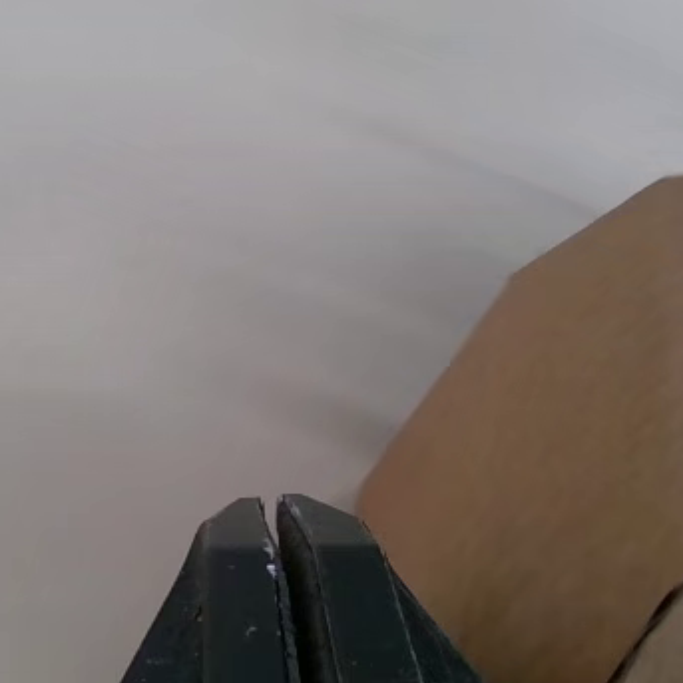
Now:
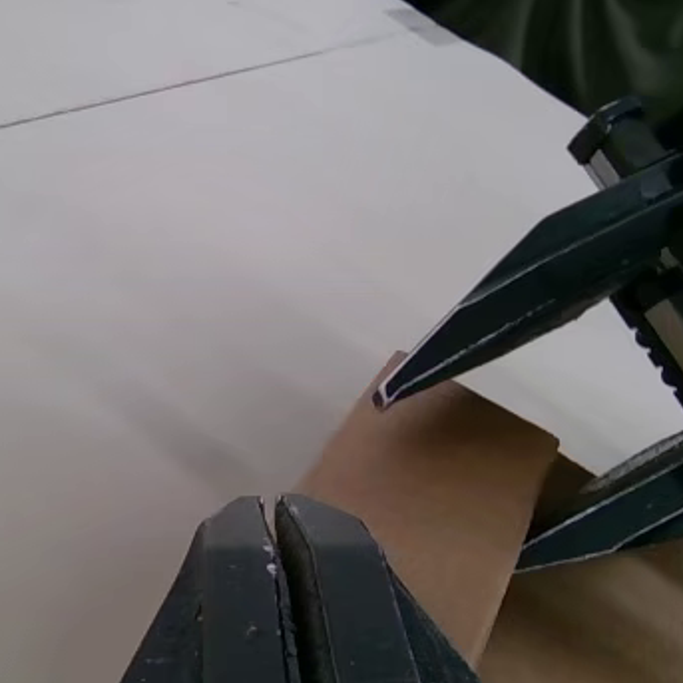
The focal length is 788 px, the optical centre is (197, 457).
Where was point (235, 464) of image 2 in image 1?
[273, 418]
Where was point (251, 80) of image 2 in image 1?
out of view
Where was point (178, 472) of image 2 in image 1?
[220, 453]
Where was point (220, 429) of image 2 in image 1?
[238, 379]
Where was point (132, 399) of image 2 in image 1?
[132, 380]
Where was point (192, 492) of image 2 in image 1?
[245, 472]
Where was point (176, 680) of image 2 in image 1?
on the gripper
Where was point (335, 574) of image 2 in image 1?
on the gripper
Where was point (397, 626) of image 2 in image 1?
on the gripper
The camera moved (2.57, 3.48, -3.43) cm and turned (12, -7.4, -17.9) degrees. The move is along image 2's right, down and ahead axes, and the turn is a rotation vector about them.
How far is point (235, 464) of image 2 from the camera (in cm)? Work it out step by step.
In image 1: (273, 418)
Lens distortion: small
With the camera's turn undone = (273, 418) rotated by (-12, 7.4, 17.9) degrees = (361, 625)
Shift in y = 625 - 464 = 161 px
Pixels from centre = 625 - 457 = 168 px
Depth = (focal length × move down - pixels from centre × move ahead) / shift = (788 × 3.48 - 168 × (-3.43)) / 161 = (2742.24 - (-576.24)) / 161 = 3318.48 / 161 = 20.6 cm
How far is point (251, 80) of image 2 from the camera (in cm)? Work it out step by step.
In image 1: out of view, so can't triangulate
Depth by eye ≈ 39.2 cm
